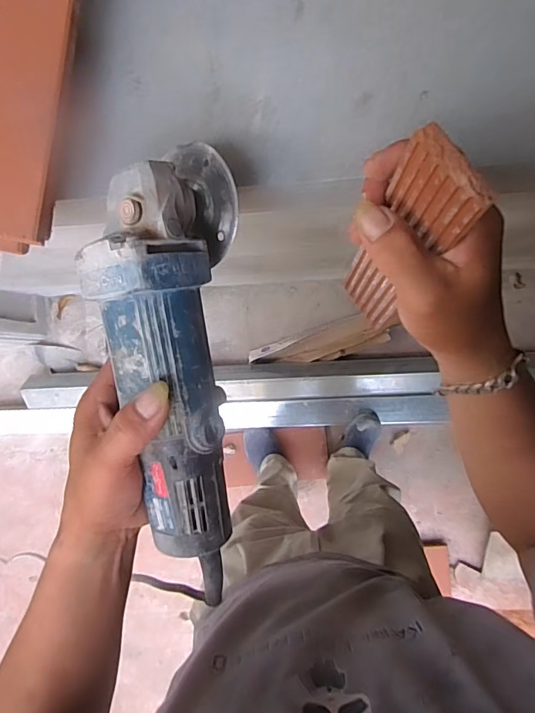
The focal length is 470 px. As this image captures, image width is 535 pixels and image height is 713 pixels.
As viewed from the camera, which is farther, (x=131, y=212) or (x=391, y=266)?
(x=131, y=212)

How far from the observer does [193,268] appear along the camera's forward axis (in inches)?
11.33

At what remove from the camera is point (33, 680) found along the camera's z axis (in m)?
0.315

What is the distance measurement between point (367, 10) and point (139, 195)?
23.9 centimetres

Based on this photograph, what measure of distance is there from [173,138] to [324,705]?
16.23 inches

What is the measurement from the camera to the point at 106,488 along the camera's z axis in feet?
0.911

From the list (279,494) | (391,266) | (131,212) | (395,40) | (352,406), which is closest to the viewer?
(391,266)

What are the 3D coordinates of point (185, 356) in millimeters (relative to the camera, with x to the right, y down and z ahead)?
(-50, 0, 284)

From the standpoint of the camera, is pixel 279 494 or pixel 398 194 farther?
pixel 279 494

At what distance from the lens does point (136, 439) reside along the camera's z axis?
26.7 cm

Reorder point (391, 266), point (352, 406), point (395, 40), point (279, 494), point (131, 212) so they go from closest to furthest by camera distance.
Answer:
point (391, 266)
point (131, 212)
point (395, 40)
point (279, 494)
point (352, 406)

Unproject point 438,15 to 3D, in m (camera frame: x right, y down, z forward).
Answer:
(0.128, -0.256, 0.349)

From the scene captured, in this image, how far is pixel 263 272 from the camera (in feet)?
4.486

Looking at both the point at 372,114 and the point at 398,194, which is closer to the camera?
the point at 398,194

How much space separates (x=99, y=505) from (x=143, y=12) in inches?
14.58

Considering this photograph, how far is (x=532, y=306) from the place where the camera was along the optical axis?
4.418 feet

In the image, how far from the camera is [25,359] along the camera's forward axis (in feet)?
4.852

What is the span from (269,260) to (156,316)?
1.118 meters

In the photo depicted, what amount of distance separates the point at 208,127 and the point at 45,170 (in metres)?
0.128

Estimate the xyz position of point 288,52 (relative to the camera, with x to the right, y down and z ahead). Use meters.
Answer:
(0.016, -0.235, 0.360)

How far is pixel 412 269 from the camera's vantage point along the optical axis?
243mm

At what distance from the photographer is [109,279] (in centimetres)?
27.1

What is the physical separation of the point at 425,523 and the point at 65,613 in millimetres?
1280
